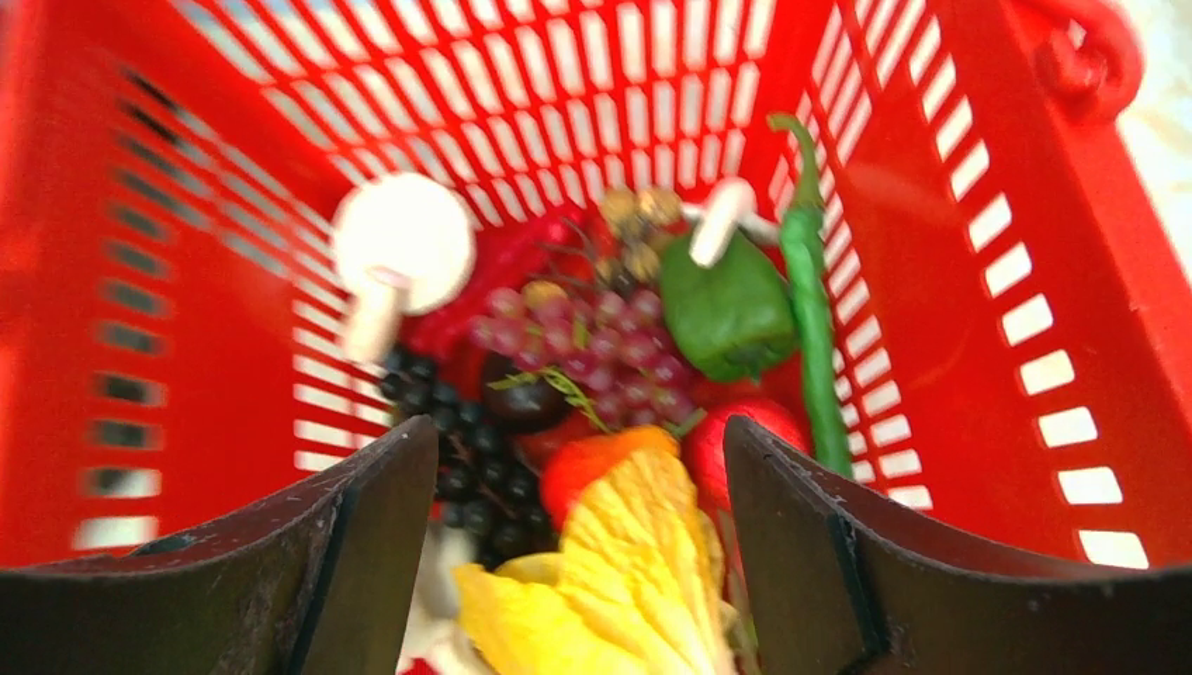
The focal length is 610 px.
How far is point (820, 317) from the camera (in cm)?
29.9
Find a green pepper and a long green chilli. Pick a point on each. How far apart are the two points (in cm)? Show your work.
Green pepper: at (726, 301), depth ≈ 31.1 cm
Long green chilli: at (800, 242), depth ≈ 29.6 cm
Difference in the image plane ≈ 4.3 cm
Depth difference = 31.1 - 29.6 = 1.5 cm
Total distance = √(difference in the image plane² + depth difference²) = √(4.3² + 1.5²) = 4.6 cm
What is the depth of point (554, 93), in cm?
30.7
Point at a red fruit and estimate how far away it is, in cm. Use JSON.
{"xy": [706, 464], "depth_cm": 30.5}
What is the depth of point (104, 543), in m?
0.190
